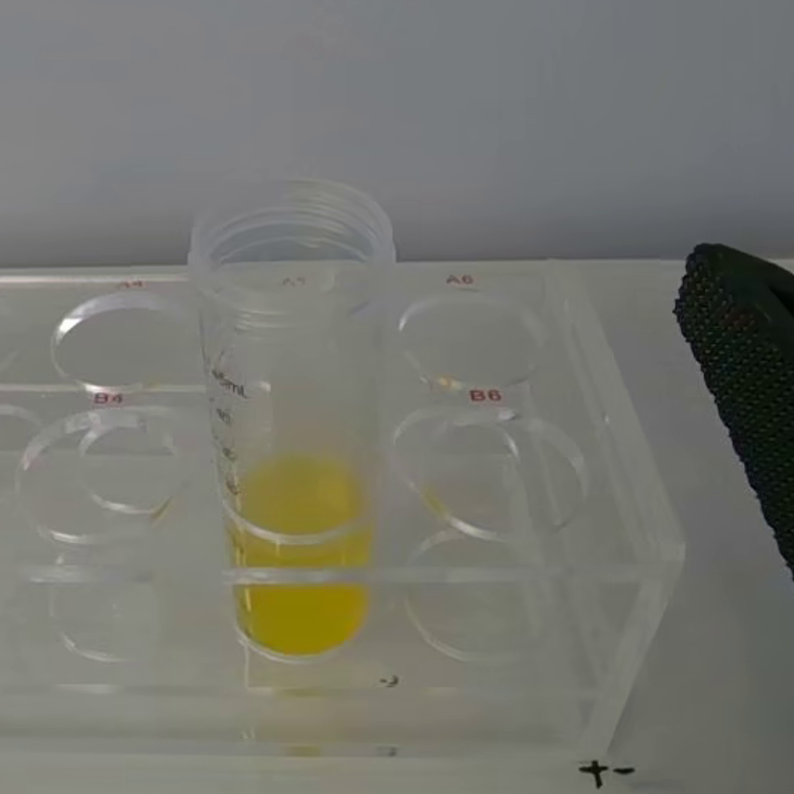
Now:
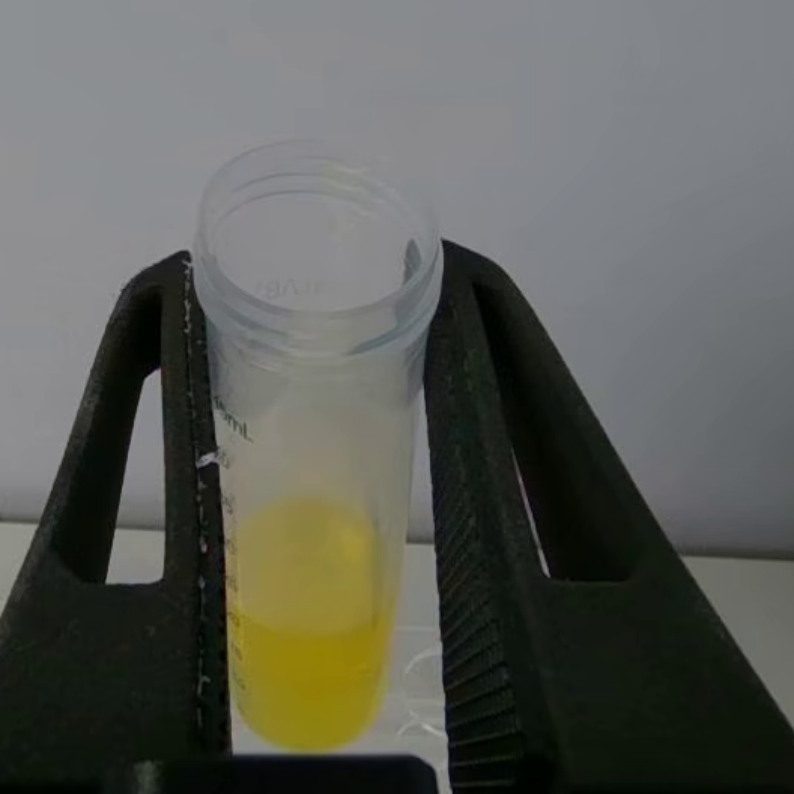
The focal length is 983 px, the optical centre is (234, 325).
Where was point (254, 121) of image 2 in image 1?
out of view
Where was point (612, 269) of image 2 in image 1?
out of view
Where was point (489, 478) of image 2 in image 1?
on the gripper
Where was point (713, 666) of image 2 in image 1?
on the gripper
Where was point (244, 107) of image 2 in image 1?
out of view
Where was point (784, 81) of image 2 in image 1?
out of view
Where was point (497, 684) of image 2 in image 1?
on the gripper
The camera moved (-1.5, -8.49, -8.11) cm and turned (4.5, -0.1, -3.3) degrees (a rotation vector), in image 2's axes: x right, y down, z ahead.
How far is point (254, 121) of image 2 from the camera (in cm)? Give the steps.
Match in image 1: out of view, so can't triangulate
Depth by eye: about 32.7 cm
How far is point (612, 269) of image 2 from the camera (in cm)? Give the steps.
Match in image 1: out of view, so can't triangulate
Depth by eye: about 35.4 cm
